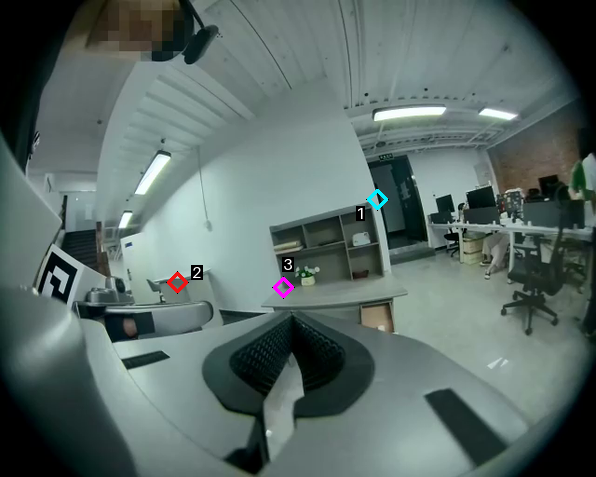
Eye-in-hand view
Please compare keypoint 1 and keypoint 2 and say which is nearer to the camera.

Keypoint 1.

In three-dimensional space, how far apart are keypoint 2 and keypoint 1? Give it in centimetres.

230.5 cm.

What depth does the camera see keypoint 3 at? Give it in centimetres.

127.9 cm.

